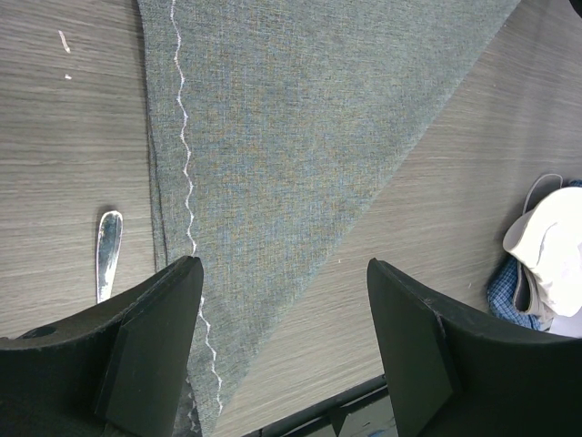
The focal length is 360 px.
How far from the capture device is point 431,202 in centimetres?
41.8

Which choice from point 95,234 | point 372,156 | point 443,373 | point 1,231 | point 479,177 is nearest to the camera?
point 443,373

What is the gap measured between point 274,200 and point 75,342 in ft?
0.784

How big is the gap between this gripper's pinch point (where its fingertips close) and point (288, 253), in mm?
170

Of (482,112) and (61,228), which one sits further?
(482,112)

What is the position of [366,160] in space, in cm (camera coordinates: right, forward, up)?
(7.1, 34.1, 5.7)

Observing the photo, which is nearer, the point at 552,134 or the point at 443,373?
the point at 443,373

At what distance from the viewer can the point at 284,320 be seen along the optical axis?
34.0 centimetres

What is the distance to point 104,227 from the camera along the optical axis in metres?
0.228

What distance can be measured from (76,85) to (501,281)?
0.592 m

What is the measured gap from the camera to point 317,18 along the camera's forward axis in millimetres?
271

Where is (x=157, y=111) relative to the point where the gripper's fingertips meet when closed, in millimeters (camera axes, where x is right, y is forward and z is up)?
(-82, 77, 87)

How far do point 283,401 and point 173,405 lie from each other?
0.959 ft

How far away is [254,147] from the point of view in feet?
0.894

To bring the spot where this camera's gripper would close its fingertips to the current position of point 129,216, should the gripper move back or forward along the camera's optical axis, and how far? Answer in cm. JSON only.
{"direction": "forward", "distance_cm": 8.6}

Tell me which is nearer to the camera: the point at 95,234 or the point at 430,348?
the point at 430,348

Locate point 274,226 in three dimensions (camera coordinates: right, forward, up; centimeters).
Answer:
(-1.5, 30.3, -0.5)

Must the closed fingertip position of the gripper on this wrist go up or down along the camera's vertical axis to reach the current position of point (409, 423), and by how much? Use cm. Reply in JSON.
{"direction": "down", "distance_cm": 3.8}

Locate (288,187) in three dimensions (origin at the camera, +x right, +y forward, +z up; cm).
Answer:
(-0.3, 30.0, 2.8)

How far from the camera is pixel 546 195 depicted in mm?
594

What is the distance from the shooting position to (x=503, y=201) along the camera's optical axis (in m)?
0.517

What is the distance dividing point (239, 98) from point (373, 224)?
192mm

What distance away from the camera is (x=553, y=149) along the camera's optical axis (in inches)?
22.18

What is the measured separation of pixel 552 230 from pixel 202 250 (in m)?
0.549

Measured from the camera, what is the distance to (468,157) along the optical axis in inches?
17.12

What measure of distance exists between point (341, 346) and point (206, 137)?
0.903 ft

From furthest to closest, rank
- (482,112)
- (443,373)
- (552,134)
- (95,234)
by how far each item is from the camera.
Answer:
(552,134) > (482,112) > (95,234) > (443,373)
